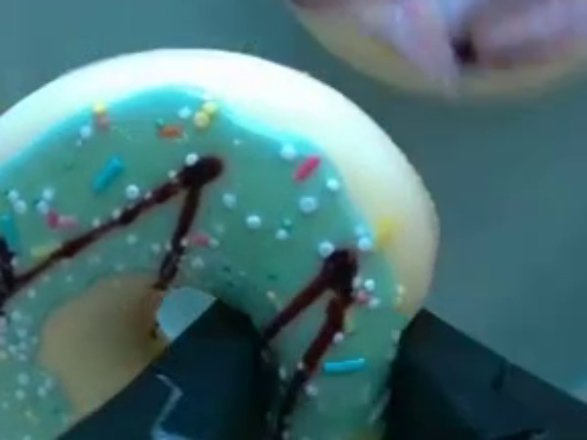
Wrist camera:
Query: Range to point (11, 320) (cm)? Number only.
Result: 9.1
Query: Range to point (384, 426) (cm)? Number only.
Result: 8.9
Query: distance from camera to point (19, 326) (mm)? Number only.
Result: 92
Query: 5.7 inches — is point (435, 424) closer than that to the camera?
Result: Yes.
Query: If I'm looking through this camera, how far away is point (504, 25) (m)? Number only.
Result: 0.111
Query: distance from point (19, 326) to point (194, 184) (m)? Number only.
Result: 0.034
